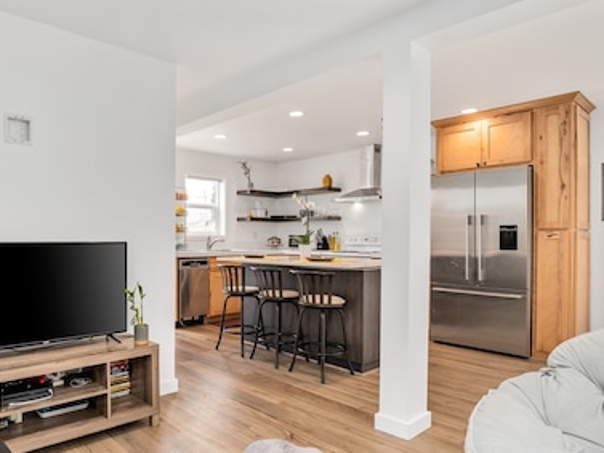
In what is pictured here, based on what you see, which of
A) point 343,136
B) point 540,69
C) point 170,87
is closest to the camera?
point 170,87

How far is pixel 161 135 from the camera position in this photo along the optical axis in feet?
11.0

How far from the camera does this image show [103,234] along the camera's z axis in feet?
9.87

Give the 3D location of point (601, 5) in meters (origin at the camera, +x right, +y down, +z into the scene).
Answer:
(1.71, -1.28, 3.04)

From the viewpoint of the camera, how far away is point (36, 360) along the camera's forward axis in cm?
231

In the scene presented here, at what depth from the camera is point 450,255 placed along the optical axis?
5.35 metres

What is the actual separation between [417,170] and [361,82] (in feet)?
5.09

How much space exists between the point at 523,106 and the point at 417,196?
2817 mm

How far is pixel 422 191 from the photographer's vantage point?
9.81 ft

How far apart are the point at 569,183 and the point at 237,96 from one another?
333cm

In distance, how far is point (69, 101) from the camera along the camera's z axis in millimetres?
2851

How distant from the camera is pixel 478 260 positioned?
17.0ft

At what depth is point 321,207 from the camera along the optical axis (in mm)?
8000

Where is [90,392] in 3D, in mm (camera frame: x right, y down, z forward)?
(-1257, 990, 2540)

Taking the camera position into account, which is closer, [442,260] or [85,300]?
[85,300]

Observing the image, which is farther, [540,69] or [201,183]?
[201,183]

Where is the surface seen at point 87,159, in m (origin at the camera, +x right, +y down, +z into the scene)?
(-1.45, -0.45, 2.93)

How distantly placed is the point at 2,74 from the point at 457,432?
3.53m

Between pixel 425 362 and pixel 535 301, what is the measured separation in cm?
245

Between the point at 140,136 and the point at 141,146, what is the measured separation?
69mm

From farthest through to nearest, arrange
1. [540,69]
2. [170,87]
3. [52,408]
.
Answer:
[540,69], [170,87], [52,408]

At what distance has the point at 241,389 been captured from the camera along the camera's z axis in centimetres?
352

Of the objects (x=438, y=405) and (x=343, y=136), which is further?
(x=343, y=136)
